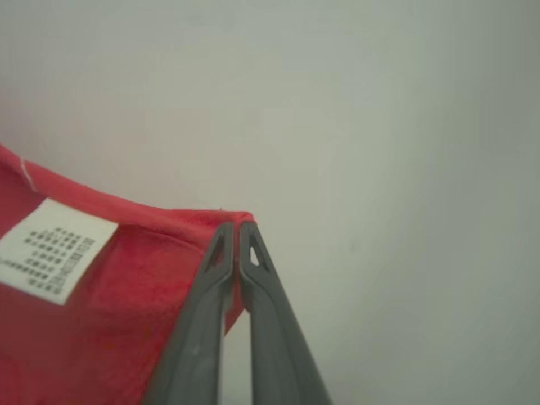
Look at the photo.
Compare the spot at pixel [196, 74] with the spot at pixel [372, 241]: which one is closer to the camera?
The spot at pixel [196, 74].
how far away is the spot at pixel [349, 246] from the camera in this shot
0.335 m.
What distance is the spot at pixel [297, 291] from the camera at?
0.336 m.
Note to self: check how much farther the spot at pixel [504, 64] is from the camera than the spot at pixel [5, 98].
0.074 m.
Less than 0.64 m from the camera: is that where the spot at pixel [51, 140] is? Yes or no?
Yes.
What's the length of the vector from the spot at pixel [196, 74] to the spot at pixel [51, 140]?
0.160 m.
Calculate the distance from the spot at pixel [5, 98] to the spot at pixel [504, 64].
0.520 m.
